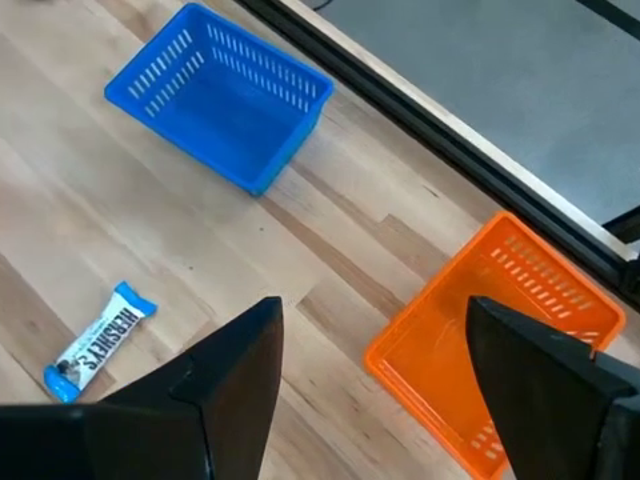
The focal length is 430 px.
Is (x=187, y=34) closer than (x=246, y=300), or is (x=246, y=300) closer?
(x=246, y=300)

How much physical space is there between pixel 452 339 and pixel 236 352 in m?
0.298

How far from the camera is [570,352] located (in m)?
0.072

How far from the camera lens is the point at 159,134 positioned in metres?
0.365

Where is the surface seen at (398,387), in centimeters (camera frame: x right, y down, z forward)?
(5.3, 10.0, 29.2)

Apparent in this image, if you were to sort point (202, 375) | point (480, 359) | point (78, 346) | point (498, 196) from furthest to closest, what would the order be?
1. point (498, 196)
2. point (78, 346)
3. point (480, 359)
4. point (202, 375)

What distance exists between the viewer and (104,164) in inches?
15.65

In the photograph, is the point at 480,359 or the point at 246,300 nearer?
the point at 480,359

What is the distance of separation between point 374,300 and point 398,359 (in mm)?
50

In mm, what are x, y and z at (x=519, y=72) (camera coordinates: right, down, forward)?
(672, -563, 1419)

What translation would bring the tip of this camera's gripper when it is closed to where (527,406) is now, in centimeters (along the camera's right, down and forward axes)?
(2.2, 1.2, -3.2)

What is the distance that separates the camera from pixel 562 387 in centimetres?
6.7

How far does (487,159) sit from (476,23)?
136.2 cm

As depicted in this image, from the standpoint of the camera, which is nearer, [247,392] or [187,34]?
[247,392]

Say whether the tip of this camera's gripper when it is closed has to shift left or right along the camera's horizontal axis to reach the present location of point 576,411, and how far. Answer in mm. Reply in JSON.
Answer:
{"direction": "right", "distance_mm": 23}

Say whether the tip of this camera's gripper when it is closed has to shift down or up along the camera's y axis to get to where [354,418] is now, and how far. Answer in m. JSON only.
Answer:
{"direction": "down", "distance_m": 0.117}

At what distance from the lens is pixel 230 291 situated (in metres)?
0.360

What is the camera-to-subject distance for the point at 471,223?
1.211ft

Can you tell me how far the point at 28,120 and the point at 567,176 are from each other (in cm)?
137.3

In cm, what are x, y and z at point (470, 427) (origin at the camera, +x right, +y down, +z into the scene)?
(11.4, 14.3, 32.3)

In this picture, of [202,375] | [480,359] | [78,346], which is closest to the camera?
[202,375]

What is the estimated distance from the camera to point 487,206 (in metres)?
0.373

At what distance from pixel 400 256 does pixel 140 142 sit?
10.12 inches

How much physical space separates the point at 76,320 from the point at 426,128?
336 millimetres

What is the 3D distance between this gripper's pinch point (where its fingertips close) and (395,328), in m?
0.192

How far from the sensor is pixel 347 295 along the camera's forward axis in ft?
1.166

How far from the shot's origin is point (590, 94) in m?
1.388
